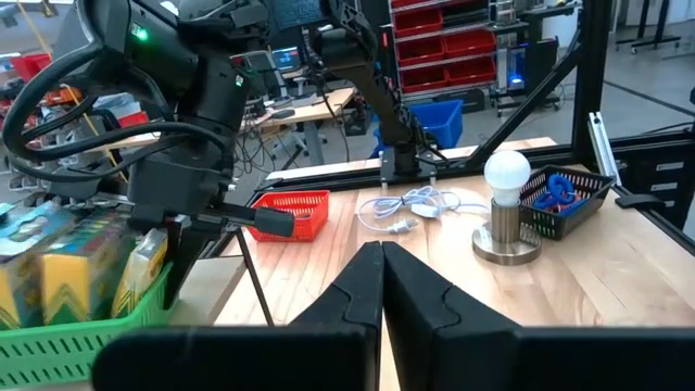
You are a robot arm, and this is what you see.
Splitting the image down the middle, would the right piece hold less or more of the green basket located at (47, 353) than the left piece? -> Less.
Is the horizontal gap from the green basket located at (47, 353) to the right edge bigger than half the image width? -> Yes.
